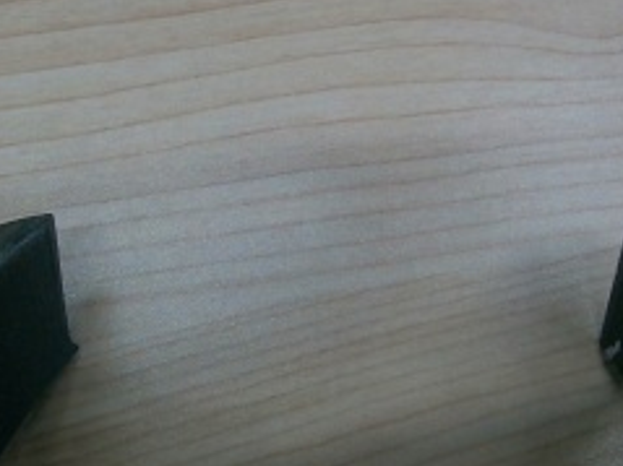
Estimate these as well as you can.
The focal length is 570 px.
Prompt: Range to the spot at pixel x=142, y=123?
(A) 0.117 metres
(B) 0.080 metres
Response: (A)

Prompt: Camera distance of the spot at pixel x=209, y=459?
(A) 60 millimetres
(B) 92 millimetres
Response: (B)

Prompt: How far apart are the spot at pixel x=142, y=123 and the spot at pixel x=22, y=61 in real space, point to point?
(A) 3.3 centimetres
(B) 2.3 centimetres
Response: (A)

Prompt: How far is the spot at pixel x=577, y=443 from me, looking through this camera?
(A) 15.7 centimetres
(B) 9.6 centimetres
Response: (B)

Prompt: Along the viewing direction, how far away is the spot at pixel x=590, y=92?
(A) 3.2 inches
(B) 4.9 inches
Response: (B)

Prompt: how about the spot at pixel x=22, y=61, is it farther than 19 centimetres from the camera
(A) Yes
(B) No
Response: (B)

